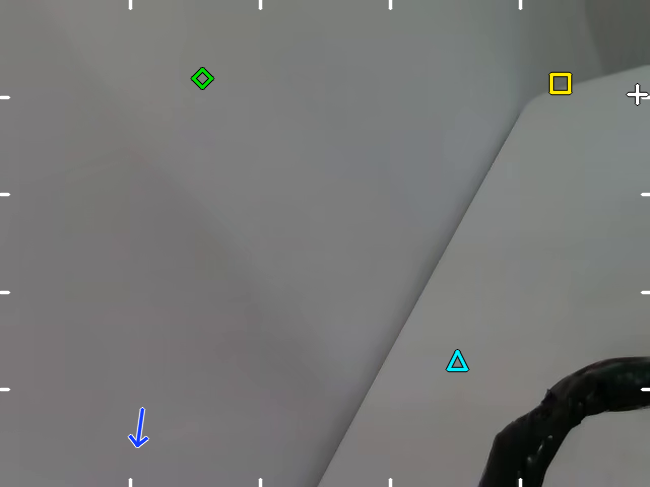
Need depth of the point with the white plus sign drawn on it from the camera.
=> About 25.2 inches.
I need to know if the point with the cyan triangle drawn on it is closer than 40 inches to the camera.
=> Yes
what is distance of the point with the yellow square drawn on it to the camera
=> Its depth is about 32.2 inches.
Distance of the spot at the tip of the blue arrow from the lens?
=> I'd say 14.4 inches.
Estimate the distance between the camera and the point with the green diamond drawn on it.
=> It's about 15.8 inches away.
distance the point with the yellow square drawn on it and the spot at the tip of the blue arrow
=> About 27.6 inches, straight-line.
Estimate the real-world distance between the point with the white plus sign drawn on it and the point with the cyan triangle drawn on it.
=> ~14.3 inches
